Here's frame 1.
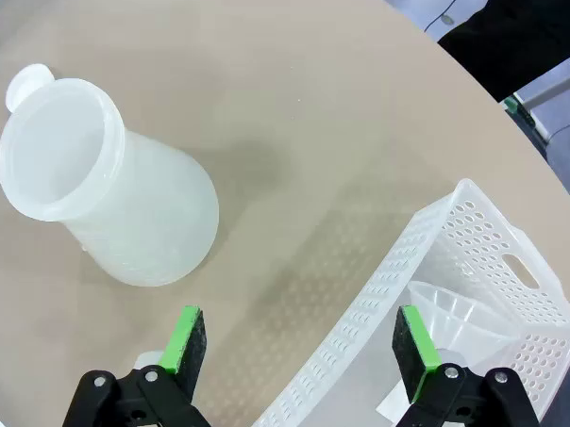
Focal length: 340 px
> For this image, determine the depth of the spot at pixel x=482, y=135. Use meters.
0.314
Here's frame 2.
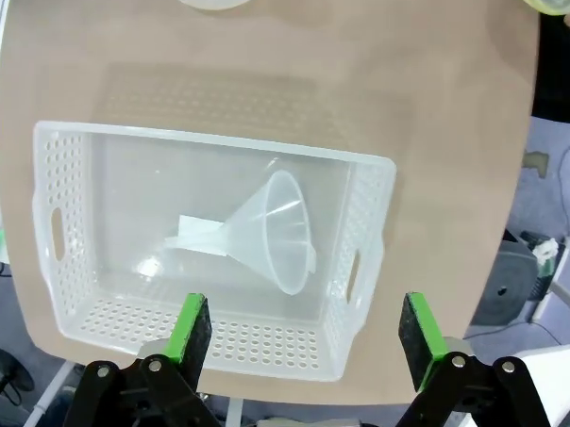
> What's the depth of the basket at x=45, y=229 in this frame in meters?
0.249
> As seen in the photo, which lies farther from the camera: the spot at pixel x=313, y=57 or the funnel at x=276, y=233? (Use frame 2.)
funnel at x=276, y=233
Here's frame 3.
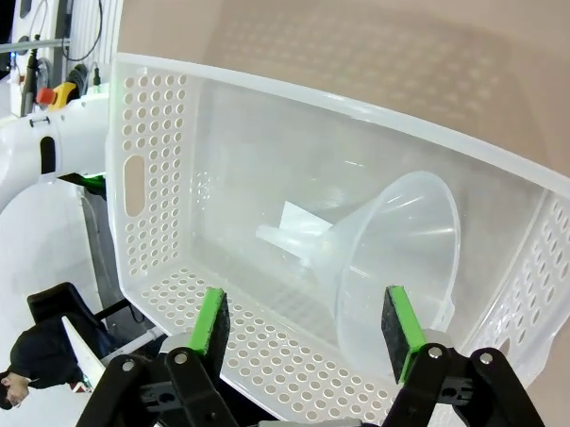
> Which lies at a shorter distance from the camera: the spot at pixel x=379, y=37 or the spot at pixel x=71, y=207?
spot at pixel x=379, y=37
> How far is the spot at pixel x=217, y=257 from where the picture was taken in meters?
0.313
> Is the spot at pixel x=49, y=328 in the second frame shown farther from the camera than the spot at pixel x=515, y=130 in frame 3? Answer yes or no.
Yes.
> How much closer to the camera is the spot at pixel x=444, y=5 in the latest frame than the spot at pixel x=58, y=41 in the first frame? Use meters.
0.109
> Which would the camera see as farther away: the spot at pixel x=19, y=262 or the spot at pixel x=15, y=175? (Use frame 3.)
spot at pixel x=19, y=262
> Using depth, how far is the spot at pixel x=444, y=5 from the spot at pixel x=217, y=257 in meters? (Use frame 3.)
0.271
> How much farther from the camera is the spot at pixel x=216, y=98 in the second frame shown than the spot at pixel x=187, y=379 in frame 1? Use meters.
0.188
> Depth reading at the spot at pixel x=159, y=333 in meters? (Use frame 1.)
0.240
